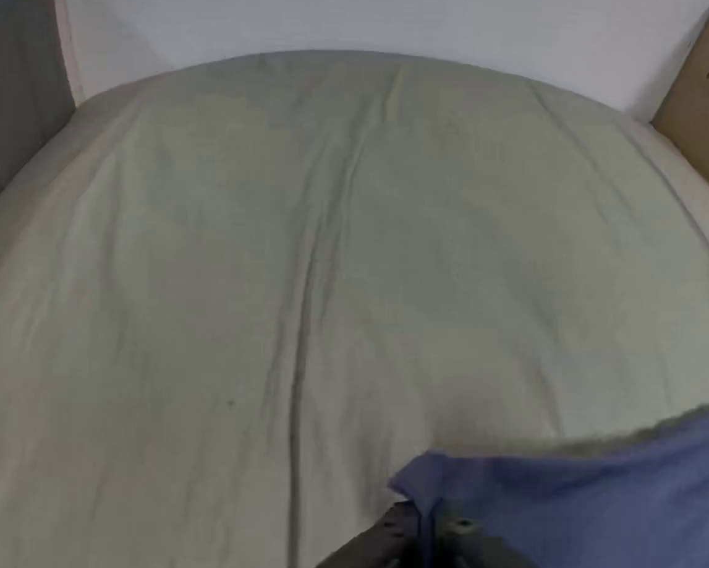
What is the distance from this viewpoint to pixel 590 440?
0.520 feet

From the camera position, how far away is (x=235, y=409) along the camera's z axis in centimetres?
17.3

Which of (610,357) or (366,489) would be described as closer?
(366,489)

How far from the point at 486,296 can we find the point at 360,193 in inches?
5.42

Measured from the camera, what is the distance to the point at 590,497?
0.135 metres

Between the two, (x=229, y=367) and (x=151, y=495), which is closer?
(x=151, y=495)

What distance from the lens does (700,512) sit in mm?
113

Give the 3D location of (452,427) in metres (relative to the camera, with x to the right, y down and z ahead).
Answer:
(0.050, 0.074, 0.167)

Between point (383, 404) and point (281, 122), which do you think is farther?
point (281, 122)

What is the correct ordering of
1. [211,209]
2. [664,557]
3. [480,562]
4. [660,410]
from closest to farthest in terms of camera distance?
[480,562] → [664,557] → [660,410] → [211,209]

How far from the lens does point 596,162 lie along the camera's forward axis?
1.352 feet

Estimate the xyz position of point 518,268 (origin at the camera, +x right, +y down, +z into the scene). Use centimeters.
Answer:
(12.2, -1.5, 24.7)

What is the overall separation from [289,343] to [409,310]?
2.97 inches

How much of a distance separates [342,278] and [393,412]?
96 mm

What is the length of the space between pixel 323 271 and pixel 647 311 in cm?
26.9

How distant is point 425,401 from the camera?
17.7 cm

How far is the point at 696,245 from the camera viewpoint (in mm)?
317

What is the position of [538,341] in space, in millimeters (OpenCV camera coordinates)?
(118, 34, 204)

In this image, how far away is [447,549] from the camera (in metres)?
0.066

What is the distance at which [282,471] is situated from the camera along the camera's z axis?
0.152m

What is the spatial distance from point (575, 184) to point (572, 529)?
366mm

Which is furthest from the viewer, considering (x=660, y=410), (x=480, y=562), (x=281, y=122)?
(x=281, y=122)

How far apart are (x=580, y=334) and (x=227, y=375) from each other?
0.760 feet
